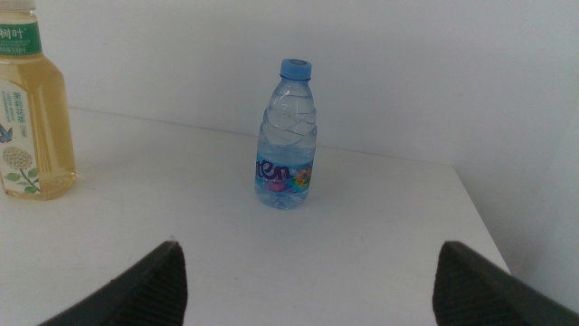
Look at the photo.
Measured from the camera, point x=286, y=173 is 44.3 cm away.
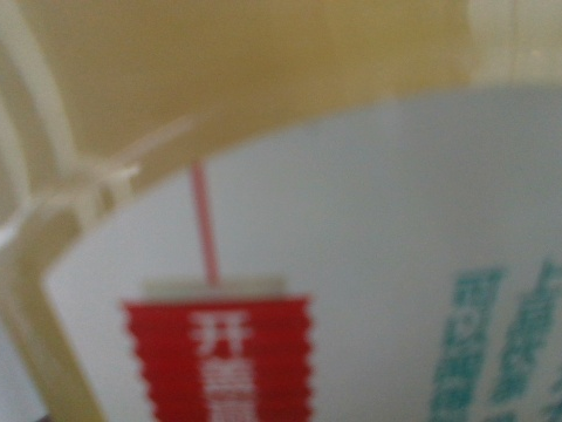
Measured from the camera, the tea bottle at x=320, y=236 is 22.6 cm away.
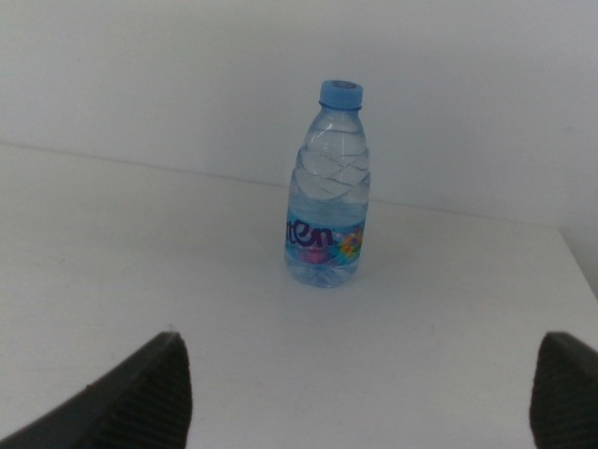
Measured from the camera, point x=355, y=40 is 57.7 cm away.
